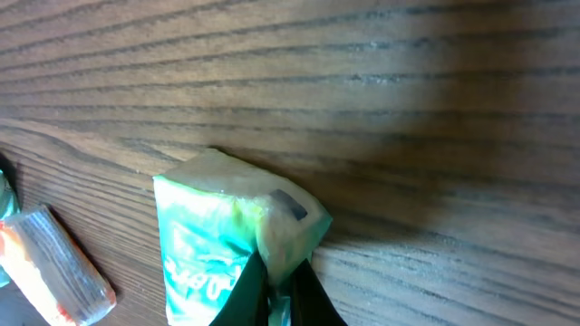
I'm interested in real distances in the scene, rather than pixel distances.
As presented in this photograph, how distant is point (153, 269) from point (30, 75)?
0.355 feet

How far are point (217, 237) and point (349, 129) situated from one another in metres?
0.051

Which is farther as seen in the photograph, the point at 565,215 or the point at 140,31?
the point at 140,31

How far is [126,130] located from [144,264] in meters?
0.078

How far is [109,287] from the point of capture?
7.13 inches

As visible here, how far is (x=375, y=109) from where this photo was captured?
3.02 inches

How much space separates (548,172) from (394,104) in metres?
0.038

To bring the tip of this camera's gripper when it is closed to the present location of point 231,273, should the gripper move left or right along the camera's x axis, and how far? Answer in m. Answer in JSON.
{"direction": "left", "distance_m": 0.017}

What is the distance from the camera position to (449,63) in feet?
0.217

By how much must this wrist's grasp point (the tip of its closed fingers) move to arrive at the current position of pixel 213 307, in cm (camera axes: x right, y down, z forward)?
(-2.5, 1.5, 0.4)

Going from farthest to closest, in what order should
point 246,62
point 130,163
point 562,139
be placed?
1. point 130,163
2. point 246,62
3. point 562,139

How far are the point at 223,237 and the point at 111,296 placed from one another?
0.140 m

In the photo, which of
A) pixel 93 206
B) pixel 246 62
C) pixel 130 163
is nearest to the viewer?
pixel 246 62

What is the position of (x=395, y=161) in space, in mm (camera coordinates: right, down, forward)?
(29, 0, 80)

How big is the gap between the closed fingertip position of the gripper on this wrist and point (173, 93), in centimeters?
7.1

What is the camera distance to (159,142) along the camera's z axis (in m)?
0.114

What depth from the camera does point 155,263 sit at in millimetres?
152

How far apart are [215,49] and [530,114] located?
82 mm

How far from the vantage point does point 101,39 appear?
0.344ft

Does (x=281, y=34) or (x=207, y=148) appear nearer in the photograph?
(x=281, y=34)

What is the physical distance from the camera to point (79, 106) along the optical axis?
0.125 meters

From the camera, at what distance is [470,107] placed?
2.67 inches

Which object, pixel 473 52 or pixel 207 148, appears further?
pixel 207 148

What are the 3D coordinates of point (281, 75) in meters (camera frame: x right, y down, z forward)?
(-0.002, -0.024, 0.083)

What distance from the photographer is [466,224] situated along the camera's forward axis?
3.11 inches

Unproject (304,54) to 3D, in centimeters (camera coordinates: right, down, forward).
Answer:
(0.4, -2.9, 7.9)

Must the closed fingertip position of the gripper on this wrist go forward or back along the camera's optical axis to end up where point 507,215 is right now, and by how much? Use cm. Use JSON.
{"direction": "back", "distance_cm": 2.1}
